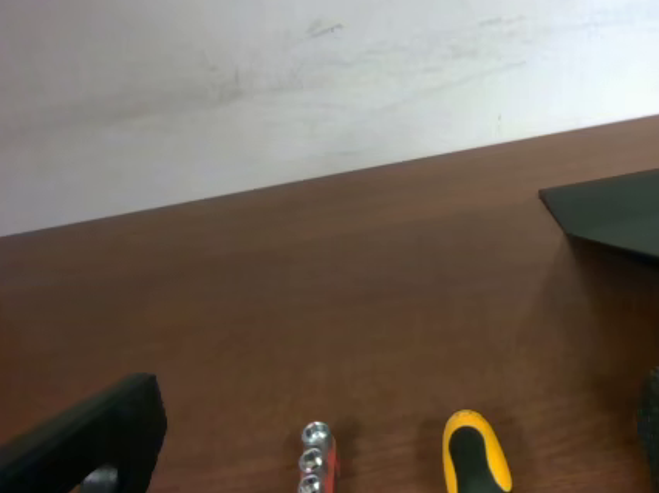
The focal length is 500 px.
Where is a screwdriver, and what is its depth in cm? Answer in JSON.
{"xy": [475, 467], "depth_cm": 23.0}
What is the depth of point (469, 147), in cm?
63.3
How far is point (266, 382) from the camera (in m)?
0.340
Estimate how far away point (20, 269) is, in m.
0.543
